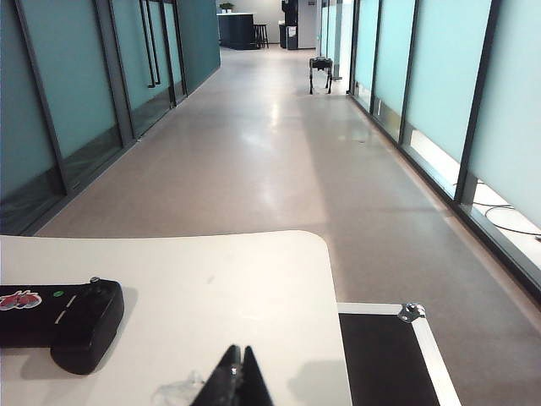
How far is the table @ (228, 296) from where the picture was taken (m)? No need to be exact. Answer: 0.47 metres
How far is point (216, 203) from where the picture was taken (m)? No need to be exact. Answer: 2.15 metres
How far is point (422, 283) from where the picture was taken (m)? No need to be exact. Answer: 1.48 metres
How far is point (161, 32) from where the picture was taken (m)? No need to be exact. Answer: 3.67 metres
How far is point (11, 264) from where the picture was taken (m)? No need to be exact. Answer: 0.54 metres
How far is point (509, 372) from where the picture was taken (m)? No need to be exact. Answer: 1.11 metres
